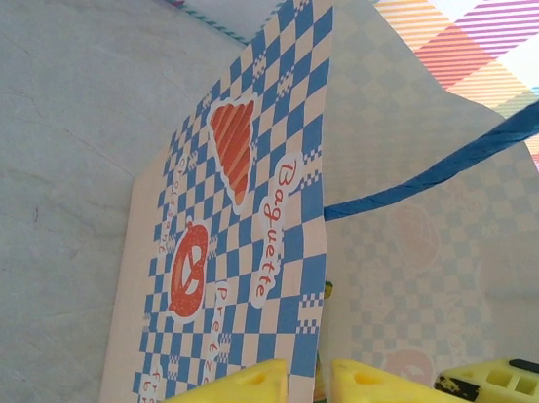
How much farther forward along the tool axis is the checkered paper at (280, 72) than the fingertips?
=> 11.0 centimeters
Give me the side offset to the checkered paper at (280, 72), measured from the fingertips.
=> Left: 1.2 centimeters
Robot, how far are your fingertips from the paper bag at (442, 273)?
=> 21.8 centimeters
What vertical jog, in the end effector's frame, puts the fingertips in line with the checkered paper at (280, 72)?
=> Up: 6.3 centimeters
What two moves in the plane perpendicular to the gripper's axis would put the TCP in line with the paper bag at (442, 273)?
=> Right: 10.2 centimeters; down: 7.9 centimeters
